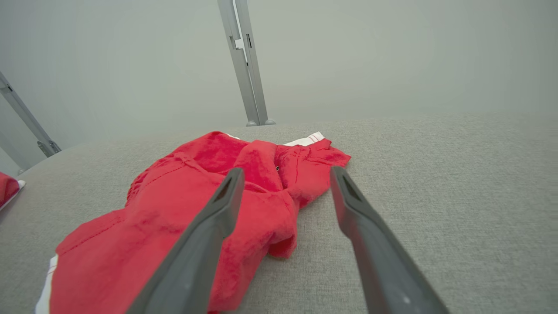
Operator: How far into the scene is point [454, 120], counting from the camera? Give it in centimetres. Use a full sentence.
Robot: Looking through the camera, point [454, 120] is about 33.9 cm away.
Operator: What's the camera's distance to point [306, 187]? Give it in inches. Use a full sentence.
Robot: Point [306, 187] is at a depth of 7.9 in.
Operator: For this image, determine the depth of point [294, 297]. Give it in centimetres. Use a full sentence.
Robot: The camera sees point [294, 297] at a depth of 15.8 cm.
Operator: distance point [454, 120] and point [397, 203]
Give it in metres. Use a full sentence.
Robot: The segment joining point [454, 120] and point [397, 203] has a length of 0.233 m.
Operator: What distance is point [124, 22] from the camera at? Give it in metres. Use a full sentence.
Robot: From the lens, point [124, 22] is about 0.618 m away.
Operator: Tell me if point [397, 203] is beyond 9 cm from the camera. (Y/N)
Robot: Y
